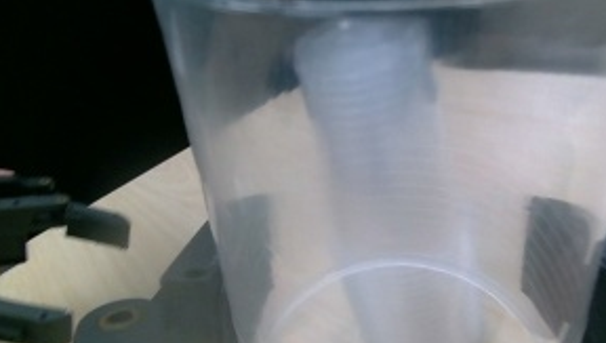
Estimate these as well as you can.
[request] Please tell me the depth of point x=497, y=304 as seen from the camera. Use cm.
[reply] approx. 5.7 centimeters
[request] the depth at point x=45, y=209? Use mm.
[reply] approx. 295 millimeters
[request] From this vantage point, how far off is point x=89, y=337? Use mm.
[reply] approx. 62 millimeters
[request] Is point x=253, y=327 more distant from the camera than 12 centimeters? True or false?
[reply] false
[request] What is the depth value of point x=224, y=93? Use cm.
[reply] approx. 5.3 centimeters
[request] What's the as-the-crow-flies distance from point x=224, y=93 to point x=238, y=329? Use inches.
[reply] approx. 1.6 inches
